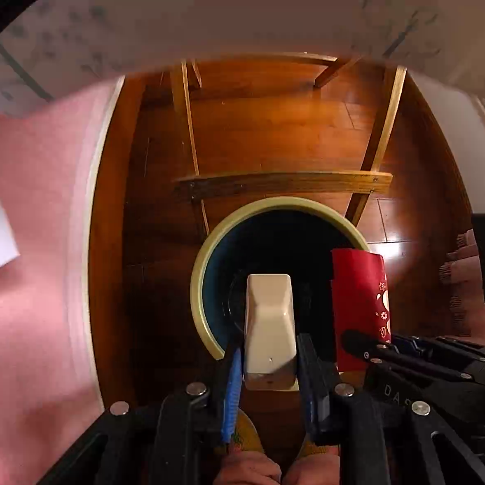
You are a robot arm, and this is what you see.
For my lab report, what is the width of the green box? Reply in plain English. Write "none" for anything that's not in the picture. none
